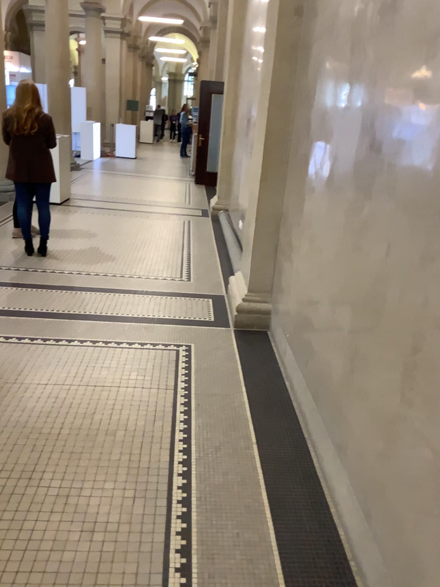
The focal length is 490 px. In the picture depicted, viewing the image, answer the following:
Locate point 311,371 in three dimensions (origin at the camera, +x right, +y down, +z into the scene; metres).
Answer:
(0.47, 0.41, 2.51)

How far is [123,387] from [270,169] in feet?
5.85

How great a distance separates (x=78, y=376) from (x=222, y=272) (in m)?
2.24

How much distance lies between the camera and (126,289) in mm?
4273

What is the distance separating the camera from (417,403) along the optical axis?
4.50 feet

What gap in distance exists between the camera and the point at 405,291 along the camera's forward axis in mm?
1503

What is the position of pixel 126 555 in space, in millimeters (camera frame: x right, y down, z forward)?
(-339, 940, 1736)

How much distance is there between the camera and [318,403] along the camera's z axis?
2361 mm

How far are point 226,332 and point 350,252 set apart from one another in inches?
68.0

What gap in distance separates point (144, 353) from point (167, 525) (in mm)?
1447

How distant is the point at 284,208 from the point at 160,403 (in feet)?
5.17

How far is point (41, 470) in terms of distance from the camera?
6.88ft

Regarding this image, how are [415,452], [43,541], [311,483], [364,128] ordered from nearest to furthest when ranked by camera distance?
[415,452] < [43,541] < [364,128] < [311,483]

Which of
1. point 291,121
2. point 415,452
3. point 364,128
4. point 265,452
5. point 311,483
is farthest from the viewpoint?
point 291,121

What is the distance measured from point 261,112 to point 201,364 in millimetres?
1748

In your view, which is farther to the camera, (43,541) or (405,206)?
(43,541)

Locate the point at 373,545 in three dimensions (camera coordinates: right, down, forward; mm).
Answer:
(512, 852, 1631)

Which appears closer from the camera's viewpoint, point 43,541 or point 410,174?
point 410,174

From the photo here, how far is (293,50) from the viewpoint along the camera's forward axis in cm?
307

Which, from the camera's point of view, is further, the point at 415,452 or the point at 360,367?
the point at 360,367

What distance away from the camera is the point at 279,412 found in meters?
2.66

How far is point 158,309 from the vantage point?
12.8ft

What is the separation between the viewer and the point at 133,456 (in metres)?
2.23
